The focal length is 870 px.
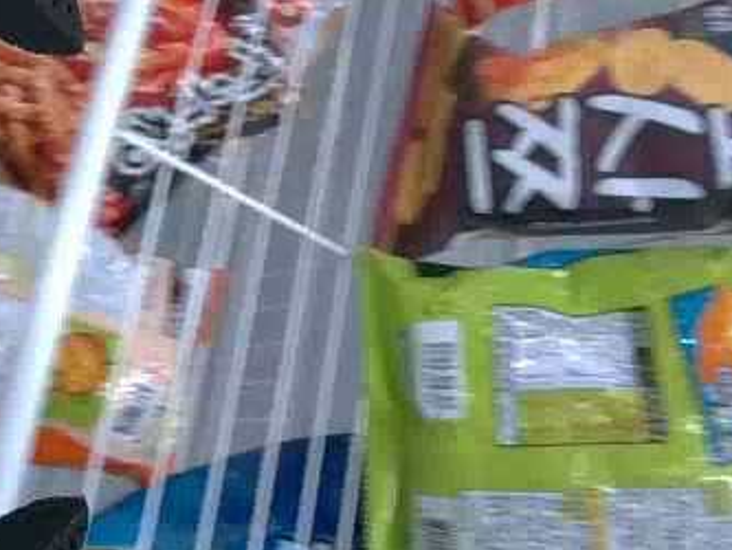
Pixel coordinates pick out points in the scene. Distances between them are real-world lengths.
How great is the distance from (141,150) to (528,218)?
0.918 ft

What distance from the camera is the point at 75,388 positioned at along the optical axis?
20.14 inches

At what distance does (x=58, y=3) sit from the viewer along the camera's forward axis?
14.9 cm

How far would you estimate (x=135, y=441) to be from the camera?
21.36 inches

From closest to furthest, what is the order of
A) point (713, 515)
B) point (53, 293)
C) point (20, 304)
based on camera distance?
point (53, 293) → point (713, 515) → point (20, 304)

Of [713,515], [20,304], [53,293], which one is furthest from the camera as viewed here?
[20,304]

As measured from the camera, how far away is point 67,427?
0.520m

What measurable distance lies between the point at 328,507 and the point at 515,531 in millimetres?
116

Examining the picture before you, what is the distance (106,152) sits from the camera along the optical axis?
0.292 metres

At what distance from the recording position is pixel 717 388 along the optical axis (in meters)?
0.327

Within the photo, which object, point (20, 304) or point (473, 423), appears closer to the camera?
point (473, 423)

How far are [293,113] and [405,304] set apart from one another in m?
0.310

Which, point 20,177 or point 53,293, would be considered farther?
point 20,177

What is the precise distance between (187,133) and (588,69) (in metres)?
0.282

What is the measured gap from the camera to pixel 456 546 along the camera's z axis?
13.65 inches

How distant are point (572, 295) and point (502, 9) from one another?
180mm

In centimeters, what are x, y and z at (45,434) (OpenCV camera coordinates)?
(-18.6, 9.3, 51.8)

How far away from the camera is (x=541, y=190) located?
370 millimetres

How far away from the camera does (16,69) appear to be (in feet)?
1.694

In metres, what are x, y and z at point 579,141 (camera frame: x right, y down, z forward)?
(0.092, -0.058, 0.368)

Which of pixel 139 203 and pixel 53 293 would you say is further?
pixel 139 203

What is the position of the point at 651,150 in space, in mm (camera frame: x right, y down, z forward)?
(122, -53, 362)

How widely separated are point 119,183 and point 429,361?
289mm
